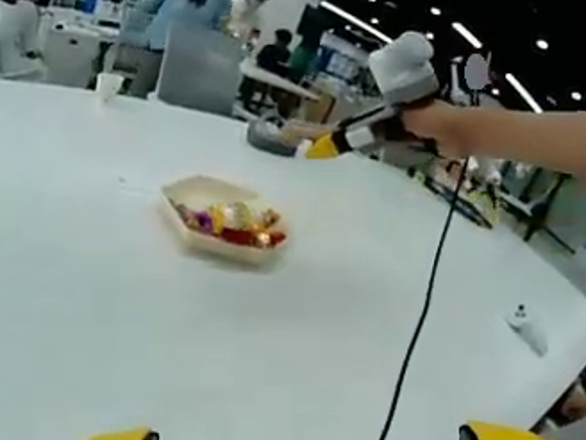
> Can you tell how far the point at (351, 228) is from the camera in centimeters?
80.2
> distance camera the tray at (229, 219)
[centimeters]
52.2
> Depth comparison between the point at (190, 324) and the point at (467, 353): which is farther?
point at (467, 353)
